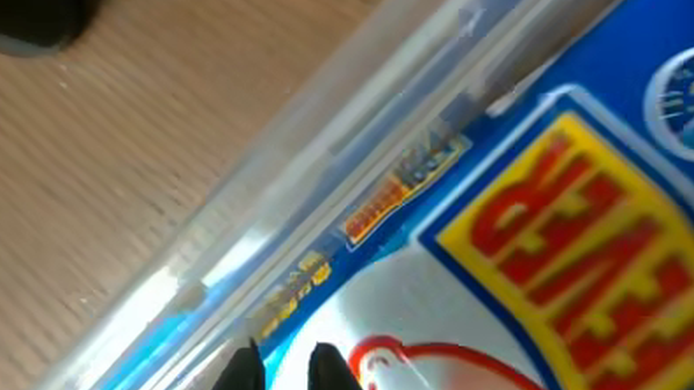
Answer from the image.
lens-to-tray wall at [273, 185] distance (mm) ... 154
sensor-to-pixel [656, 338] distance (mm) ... 109
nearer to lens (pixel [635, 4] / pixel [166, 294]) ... pixel [635, 4]
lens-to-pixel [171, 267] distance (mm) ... 160
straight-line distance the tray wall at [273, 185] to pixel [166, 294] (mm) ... 45
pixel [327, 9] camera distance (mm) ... 150
